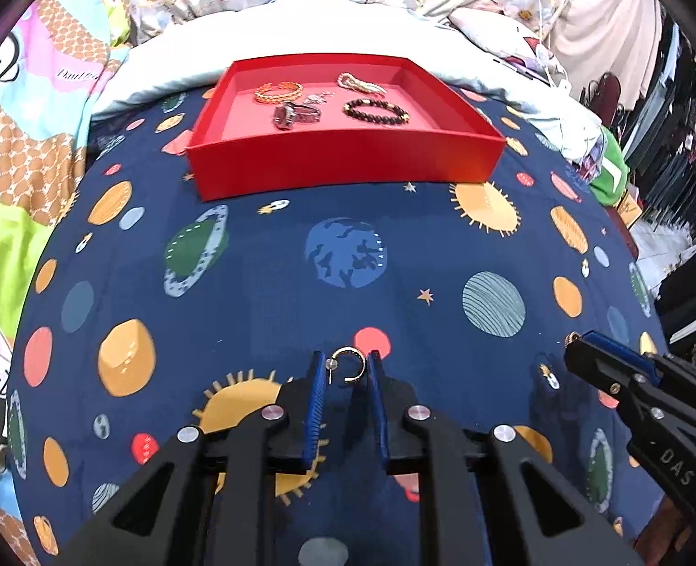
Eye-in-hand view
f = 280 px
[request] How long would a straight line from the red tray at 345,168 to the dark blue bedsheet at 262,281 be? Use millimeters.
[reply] 98 millimeters.
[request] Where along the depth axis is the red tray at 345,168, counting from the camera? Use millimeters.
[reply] 188 millimeters.
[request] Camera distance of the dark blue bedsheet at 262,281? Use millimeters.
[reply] 158 millimeters.
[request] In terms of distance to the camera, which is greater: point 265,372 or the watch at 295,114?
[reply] The watch at 295,114.
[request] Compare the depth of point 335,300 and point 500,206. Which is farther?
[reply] Point 500,206.
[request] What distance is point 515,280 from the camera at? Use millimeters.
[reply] 176 millimeters.
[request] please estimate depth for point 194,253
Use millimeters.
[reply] 163 millimeters.
